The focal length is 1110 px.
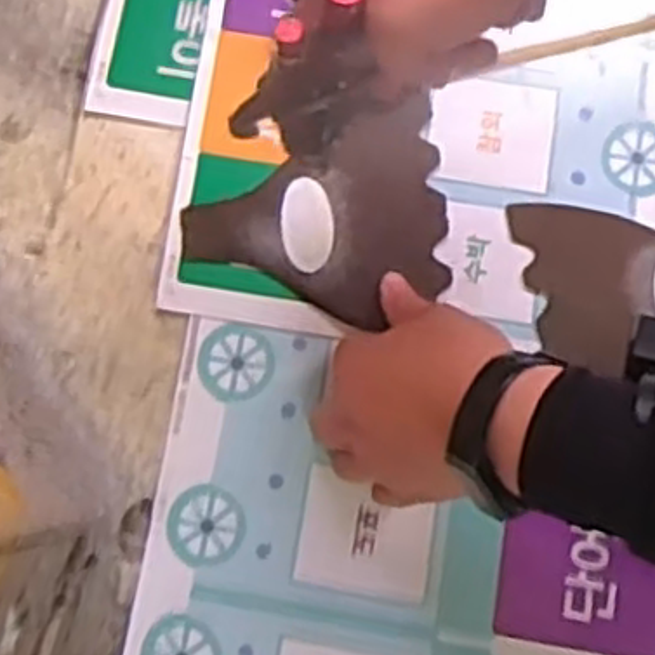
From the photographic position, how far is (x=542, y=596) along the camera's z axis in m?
0.576

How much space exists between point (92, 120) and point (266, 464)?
204 mm

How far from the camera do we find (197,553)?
0.572 m

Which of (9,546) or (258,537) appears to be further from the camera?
(258,537)

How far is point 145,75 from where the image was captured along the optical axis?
23.07 inches

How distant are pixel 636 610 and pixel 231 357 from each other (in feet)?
0.782

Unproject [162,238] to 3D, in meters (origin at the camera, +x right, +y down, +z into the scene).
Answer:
(-0.087, -0.047, 0.577)

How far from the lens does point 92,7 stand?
59.8 centimetres

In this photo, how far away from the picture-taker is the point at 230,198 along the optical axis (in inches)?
22.84

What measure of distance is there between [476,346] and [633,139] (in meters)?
0.185

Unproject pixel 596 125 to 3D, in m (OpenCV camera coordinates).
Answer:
(0.144, -0.108, 0.590)

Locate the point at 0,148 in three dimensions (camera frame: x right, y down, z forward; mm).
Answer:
(-173, -94, 576)

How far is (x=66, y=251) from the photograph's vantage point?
571mm

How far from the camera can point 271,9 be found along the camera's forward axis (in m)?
0.591

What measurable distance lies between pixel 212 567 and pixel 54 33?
11.94 inches

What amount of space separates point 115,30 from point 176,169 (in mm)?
87

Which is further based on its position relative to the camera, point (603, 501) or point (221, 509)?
point (221, 509)

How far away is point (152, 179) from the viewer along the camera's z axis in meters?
0.575

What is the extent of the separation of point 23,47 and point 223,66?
0.367 feet

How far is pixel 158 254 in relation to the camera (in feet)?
1.891

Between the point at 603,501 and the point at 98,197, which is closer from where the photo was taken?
the point at 603,501
